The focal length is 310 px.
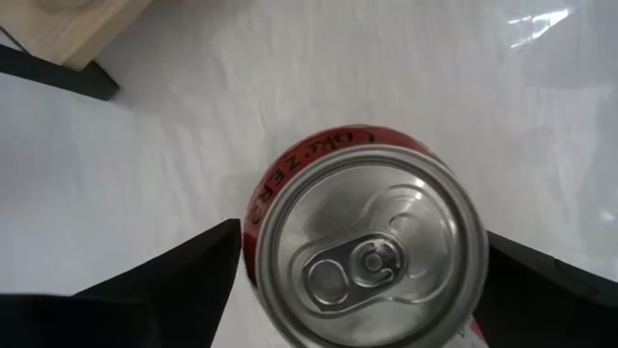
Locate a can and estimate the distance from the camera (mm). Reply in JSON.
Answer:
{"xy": [372, 256], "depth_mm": 74}

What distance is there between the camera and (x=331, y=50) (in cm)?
18.7

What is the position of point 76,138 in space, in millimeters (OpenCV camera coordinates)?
(-138, -22, 182)

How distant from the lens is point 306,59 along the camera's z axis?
186 millimetres

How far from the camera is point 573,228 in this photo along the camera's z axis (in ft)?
0.673

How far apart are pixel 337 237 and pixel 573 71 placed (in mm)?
218

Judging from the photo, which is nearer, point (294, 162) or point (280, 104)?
point (294, 162)

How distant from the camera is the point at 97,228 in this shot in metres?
0.186

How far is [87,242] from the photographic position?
186 mm

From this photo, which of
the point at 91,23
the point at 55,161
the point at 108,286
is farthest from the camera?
the point at 55,161

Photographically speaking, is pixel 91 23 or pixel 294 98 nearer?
pixel 91 23

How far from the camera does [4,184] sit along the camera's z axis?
0.594 feet

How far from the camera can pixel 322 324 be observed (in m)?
0.075

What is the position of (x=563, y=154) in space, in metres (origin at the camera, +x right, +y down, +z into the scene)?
(0.164, -0.015, 0.201)

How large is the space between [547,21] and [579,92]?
0.049m

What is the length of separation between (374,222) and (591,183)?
21.4 cm

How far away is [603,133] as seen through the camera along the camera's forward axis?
0.202m

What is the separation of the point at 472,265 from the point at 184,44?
0.184 metres
